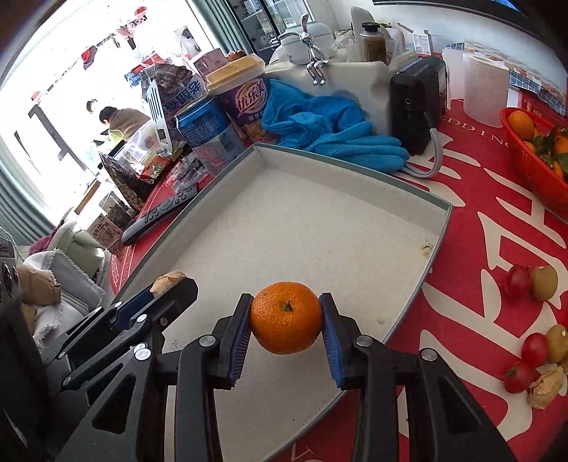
Ranking the mandarin at (286, 317) and pixel (394, 97) by distance from the camera, which comes out farther?
1) the mandarin at (286, 317)
2) pixel (394, 97)
=> 2
distance from camera to pixel (382, 272)?
1) 14.0 cm
2) 27.5 cm
=> 1
the depth at pixel (394, 148)?
1) 10.9 cm
2) 17.3 cm
=> 2
How far away does pixel (365, 375) sit from the point where this was shot?
1) 6.1 cm
2) 11.4 cm
=> 1
